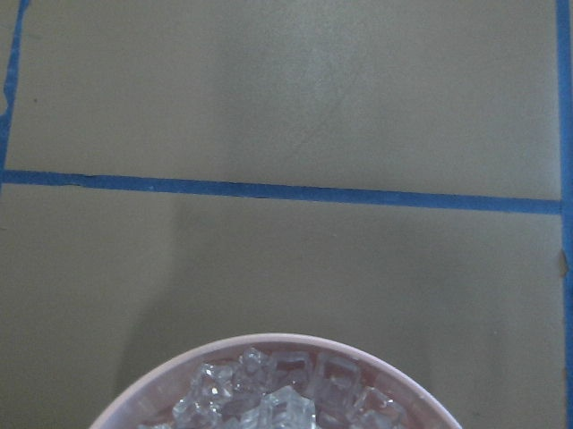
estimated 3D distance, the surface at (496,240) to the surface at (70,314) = 12 in
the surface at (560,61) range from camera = 12 in
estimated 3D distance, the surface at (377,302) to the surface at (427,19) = 8 in
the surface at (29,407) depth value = 11 in
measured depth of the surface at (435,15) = 12 in
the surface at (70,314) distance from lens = 11 in
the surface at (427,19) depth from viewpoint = 12 in
